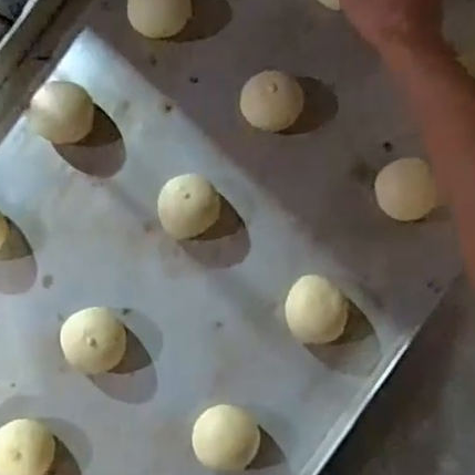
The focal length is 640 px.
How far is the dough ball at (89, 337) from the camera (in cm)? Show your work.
Endpoints: (94, 306), (94, 375)
Actual size ≈ 6.1 cm
Size in the image = 375 - 306 = 69 px
Distance from the camera = focal length × actual size / size in the image = 640 × 6.1 / 69 = 56.6 cm
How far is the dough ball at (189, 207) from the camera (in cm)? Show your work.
Endpoints: (189, 173), (189, 240)
Actual size ≈ 6.0 cm
Size in the image = 240 - 173 = 67 px
Distance from the camera = focal length × actual size / size in the image = 640 × 6.0 / 67 = 57.3 cm
